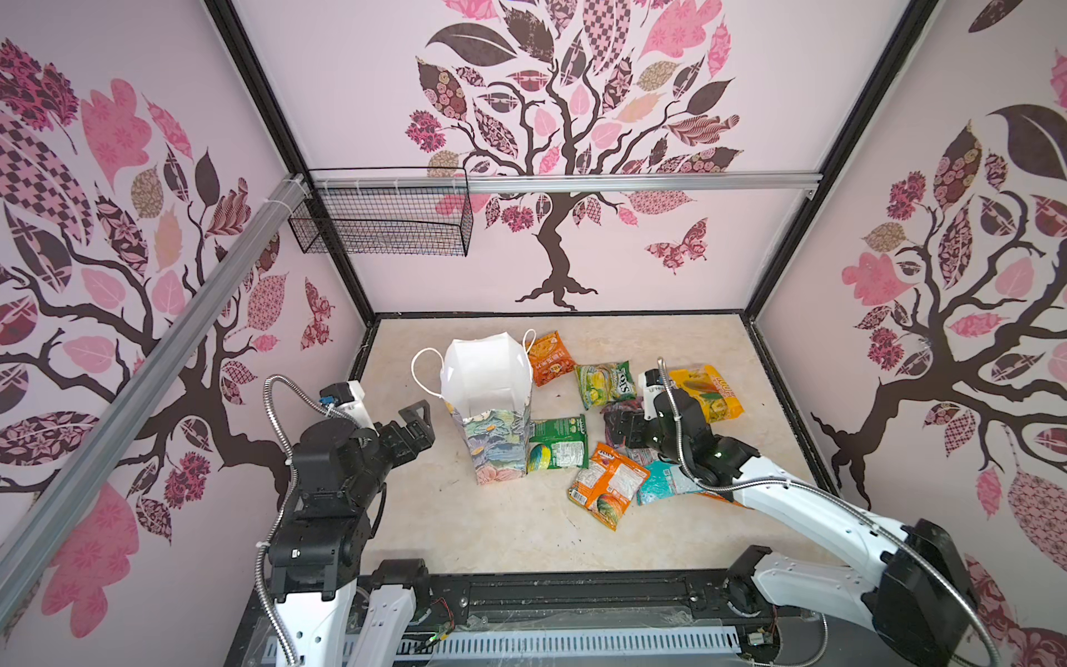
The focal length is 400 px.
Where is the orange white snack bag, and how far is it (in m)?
(606, 486), 0.860 m
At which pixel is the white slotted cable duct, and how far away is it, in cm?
(712, 637), 72.2 cm
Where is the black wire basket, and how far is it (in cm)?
(412, 220), 81.4 cm
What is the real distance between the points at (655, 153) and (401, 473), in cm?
93.2
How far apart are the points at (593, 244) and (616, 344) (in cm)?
28.6
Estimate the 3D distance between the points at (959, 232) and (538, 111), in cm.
77.6
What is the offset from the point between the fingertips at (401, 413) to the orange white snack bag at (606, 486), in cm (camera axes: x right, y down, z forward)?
36.7, 18.5, 19.7
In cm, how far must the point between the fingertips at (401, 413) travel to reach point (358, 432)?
20.5
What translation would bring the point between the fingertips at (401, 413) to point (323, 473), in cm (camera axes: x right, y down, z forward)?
-0.2, 2.8, -23.1
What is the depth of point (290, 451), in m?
0.43
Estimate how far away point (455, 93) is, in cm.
80.4
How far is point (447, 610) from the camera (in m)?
0.72
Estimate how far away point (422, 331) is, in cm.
119.6
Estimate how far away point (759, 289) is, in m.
1.19
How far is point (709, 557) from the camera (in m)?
0.81
